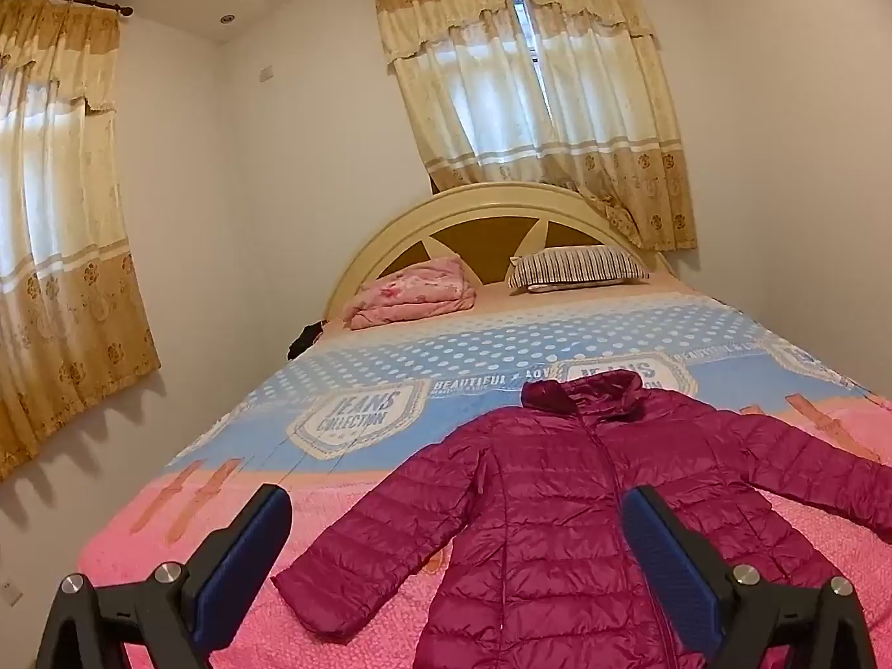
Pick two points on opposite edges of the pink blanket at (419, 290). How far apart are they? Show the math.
True size ≈ 53.3 cm
Opposite edges: (347, 305), (468, 280)
Size in the image = sqrt((468 - 347)^2 + (305 - 280)^2) = 124 px
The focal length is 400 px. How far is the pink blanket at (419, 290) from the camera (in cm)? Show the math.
Distance = focal length * true size / size in the image = 400 * 53.3 / 124 = 171.9 cm
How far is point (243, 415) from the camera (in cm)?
95.8
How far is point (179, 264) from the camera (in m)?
1.60
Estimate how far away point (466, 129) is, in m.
1.75
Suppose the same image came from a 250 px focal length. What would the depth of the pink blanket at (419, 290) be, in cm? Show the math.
Distance = focal length * true size / size in the image = 250 * 53.3 / 124 = 107.5 cm
